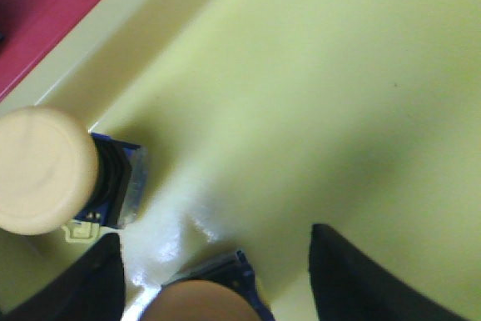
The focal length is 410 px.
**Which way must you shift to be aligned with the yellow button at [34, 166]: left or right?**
left

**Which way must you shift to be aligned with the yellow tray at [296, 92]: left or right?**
right

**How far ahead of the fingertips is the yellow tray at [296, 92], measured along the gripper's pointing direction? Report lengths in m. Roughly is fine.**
0.09 meters

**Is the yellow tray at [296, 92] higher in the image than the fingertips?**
yep

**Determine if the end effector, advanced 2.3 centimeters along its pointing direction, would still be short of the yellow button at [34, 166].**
nope

